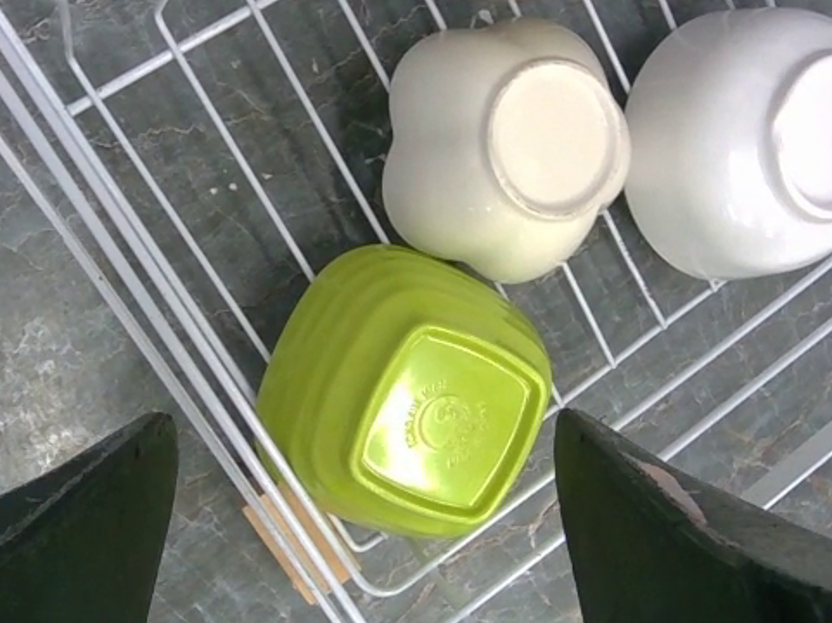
Input: Left or right: where is the dish rack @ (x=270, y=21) relative to the jaws?
Output: left
Input: Left or right: where is the white bowl @ (x=760, y=111) relative to the jaws?
Output: right
Input: Left or right: where is the lime green bowl @ (x=403, y=393) relative to the jaws?
Output: right
Input: With 11 centimetres more along my pointing direction, would I still be short of the dish rack? Yes or no?
Output: yes
